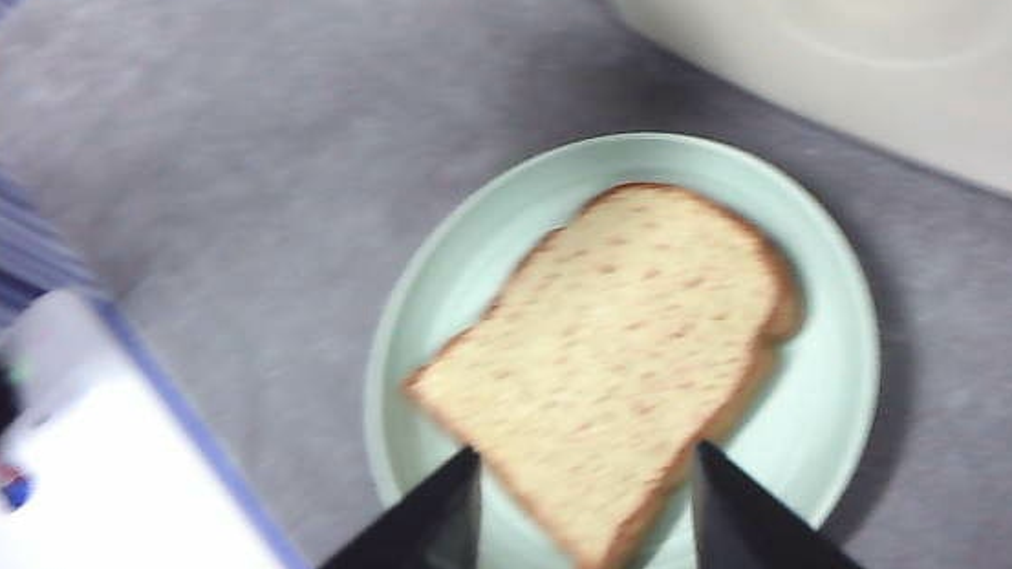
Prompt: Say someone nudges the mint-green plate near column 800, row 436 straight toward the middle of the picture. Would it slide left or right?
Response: left

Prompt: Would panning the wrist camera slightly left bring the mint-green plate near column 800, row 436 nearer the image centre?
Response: no

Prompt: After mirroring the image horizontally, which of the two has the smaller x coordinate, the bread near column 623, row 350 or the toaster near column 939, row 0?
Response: the toaster

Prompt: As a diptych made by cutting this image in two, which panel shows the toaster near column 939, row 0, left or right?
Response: right

